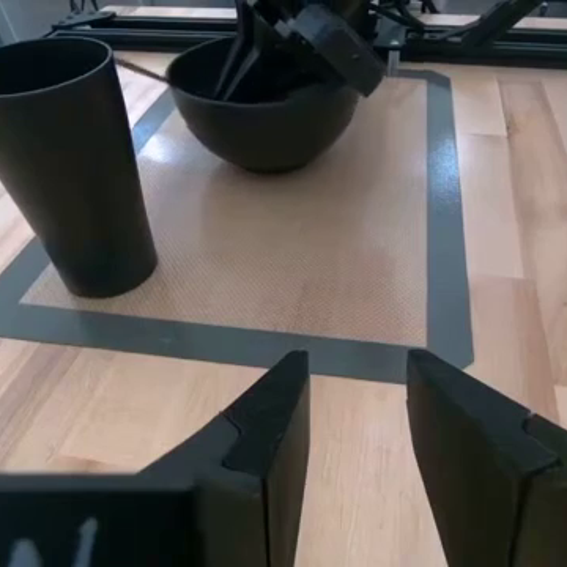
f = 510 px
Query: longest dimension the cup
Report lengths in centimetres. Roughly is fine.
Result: 14 centimeters
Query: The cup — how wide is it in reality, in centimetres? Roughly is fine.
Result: 7 centimeters
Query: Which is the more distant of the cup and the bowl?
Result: the bowl
